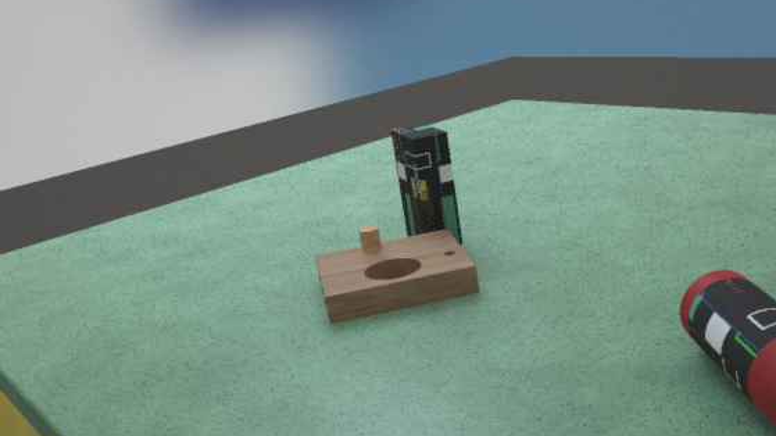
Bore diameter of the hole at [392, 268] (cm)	4.9
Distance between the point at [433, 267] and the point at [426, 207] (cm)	10.8
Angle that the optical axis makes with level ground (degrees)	17
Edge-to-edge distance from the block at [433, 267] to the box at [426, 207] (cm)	1.0
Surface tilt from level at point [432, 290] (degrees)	90
